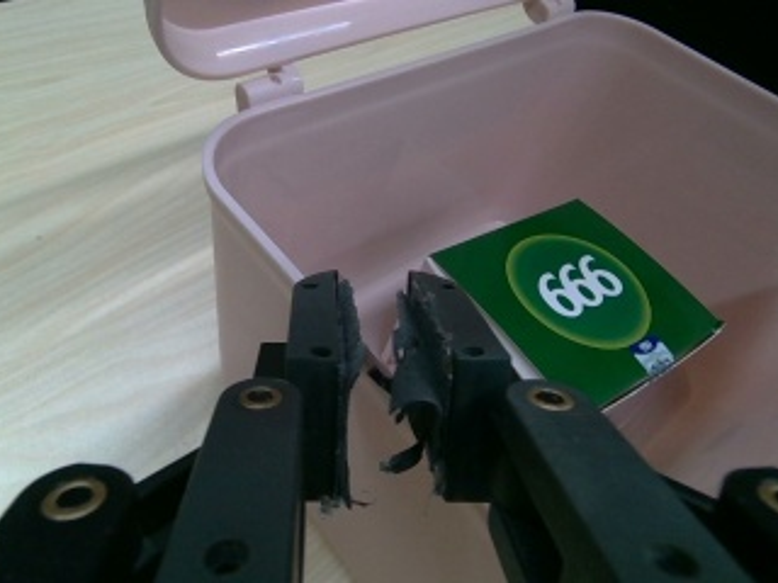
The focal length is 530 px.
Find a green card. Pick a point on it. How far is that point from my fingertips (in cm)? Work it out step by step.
Where the fingertips would meet: at (373, 326), depth ≈ 11.4 cm
Green card: at (592, 309), depth ≈ 18.8 cm
Forward = object depth − fingertip depth = 18.8 − 11.4 = 7.4 cm
Right of the fingertips ≈ 8.5 cm
Down from the fingertips ≈ -0.1 cm
Distance = √(forward² + right² + down²) = √(7.4² + 8.5² + (-0.1)²) = 11.3 cm
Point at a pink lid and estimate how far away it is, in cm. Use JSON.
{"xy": [227, 40], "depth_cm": 15.1}
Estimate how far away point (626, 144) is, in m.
0.26
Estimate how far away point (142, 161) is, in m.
0.32
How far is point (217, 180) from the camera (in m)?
0.13
